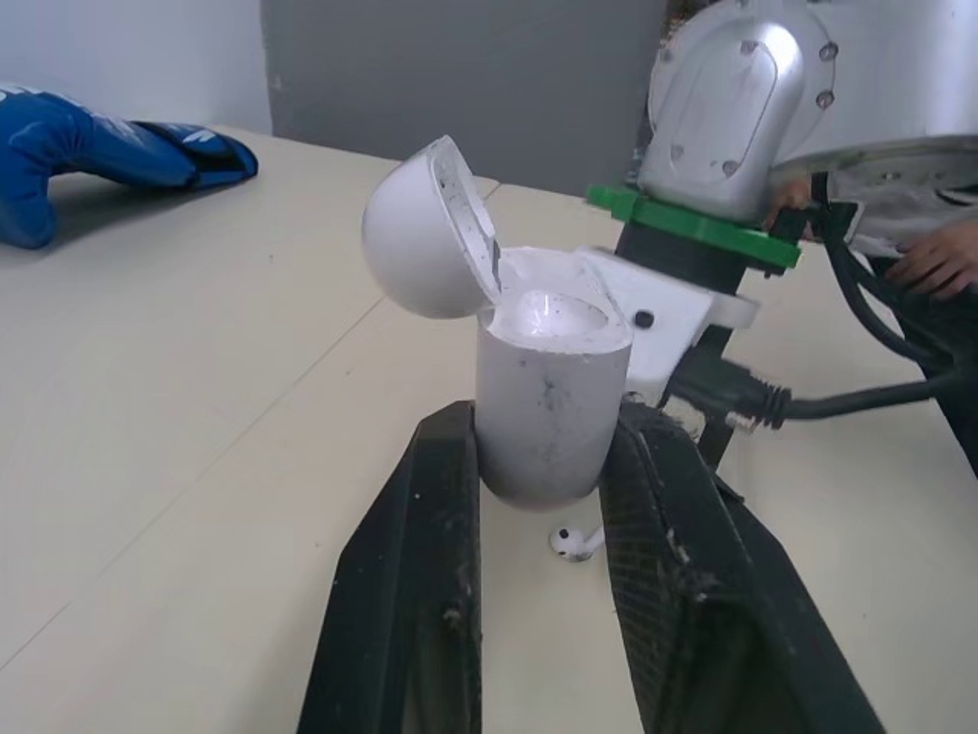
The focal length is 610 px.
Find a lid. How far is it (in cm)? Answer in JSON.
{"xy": [430, 233], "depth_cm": 7.5}
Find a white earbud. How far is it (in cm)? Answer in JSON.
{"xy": [582, 551], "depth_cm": 22.5}
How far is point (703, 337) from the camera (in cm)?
19.5
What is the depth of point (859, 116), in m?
0.162
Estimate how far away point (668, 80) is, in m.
0.192
